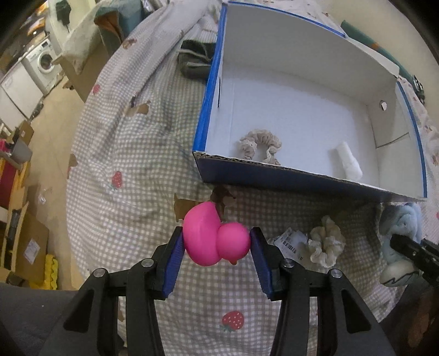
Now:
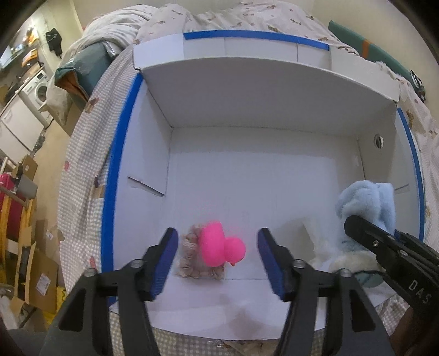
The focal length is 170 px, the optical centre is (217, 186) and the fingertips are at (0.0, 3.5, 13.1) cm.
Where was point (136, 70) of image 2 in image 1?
[223, 5]
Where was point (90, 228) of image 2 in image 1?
[120, 143]
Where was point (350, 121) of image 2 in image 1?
[362, 86]
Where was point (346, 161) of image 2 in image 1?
[359, 116]
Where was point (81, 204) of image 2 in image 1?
[111, 121]
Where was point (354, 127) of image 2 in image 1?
[365, 93]
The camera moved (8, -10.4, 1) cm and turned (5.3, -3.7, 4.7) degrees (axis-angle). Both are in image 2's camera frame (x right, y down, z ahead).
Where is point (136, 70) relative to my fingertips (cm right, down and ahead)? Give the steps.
Match in image 1: (223, 5)
Lens distortion: too large to triangulate
Depth ≈ 12.8 cm
Right of the camera ≈ -8.3 cm
Down from the camera ≈ -11.9 cm
Offset = (right, down, depth) - fingertips = (-8.3, -11.9, 12.8) - (0.0, 3.5, 13.1) = (-8.3, -15.4, -0.3) cm
Is that point where the fingertips would close? no
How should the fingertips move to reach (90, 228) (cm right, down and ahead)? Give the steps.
Match in image 1: (120, 143)
Lens distortion: too large to triangulate
Depth ≈ 22.0 cm
Right of the camera ≈ -21.4 cm
Down from the camera ≈ 7.2 cm
Offset = (right, down, depth) - fingertips = (-21.4, 7.2, 22.0) - (0.0, 3.5, 13.1) = (-21.4, 3.7, 8.9) cm
Is that point where the fingertips would close? no
